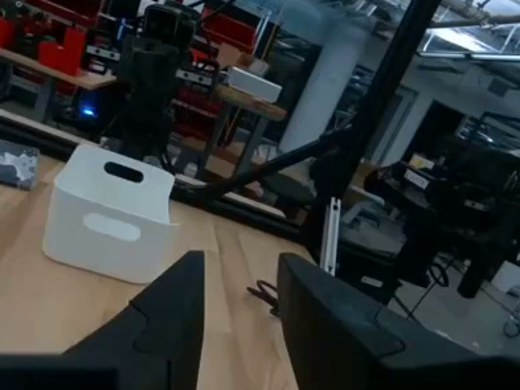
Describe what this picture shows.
A gripper's two dark fingers reach over a wooden table holding a white bin with handle holes, with robotic equipment and red bins in a workshop behind it.
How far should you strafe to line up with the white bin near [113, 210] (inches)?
4.2 left
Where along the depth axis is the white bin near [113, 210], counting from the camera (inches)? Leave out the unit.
17.0
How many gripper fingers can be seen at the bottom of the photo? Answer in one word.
Two
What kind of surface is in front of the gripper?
It is a light wooden tabletop.
